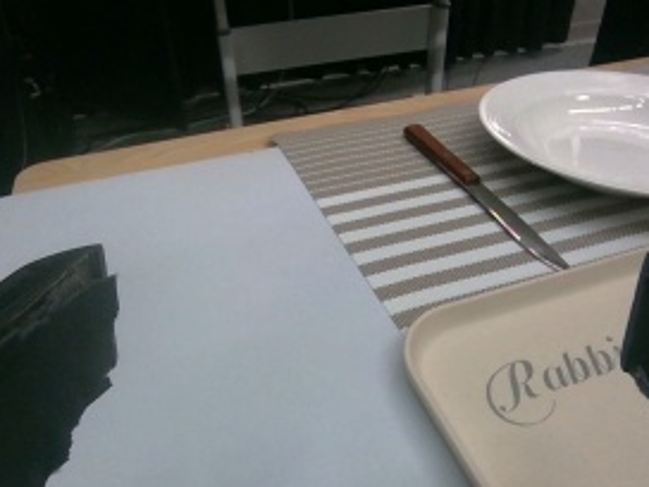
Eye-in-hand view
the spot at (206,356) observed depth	257mm.
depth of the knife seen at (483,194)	363mm.
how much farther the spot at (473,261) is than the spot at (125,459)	95mm.
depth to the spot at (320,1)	2021mm.
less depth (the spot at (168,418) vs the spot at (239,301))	The spot at (168,418).
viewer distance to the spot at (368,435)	220mm.
